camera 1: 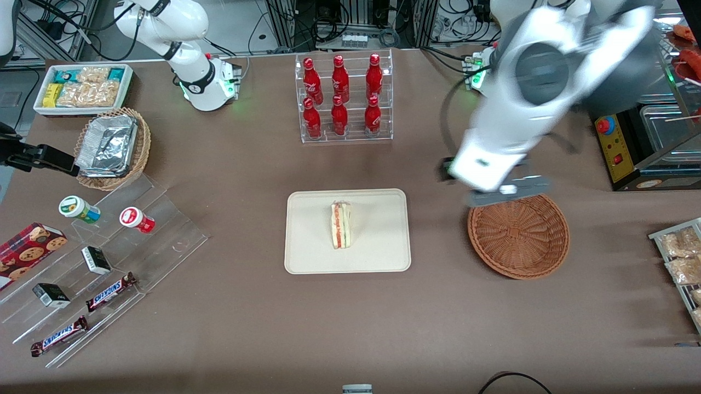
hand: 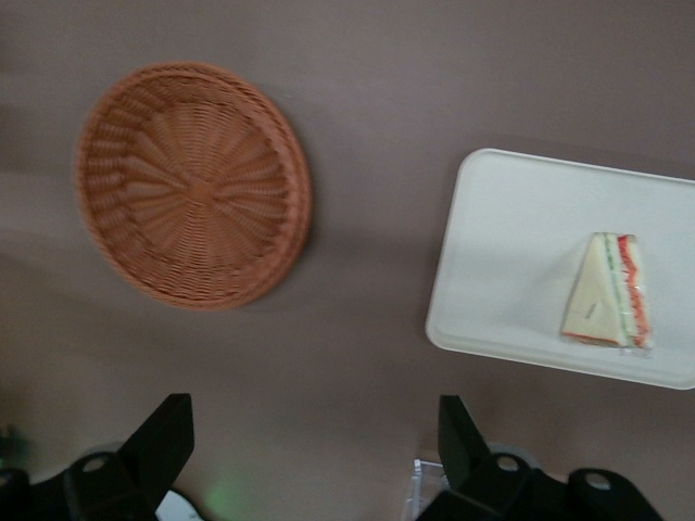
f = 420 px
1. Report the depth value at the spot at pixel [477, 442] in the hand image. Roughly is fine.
roughly 12 cm
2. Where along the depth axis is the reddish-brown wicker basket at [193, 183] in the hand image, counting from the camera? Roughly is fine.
roughly 54 cm
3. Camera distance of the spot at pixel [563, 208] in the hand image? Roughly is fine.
roughly 52 cm
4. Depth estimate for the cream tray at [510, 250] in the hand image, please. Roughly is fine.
roughly 54 cm
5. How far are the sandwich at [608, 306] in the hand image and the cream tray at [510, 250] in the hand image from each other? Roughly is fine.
roughly 15 cm
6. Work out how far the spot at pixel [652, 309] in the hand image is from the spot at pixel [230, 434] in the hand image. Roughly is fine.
roughly 62 cm
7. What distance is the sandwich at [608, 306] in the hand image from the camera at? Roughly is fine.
roughly 54 cm
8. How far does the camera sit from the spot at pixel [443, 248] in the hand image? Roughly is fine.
roughly 54 cm
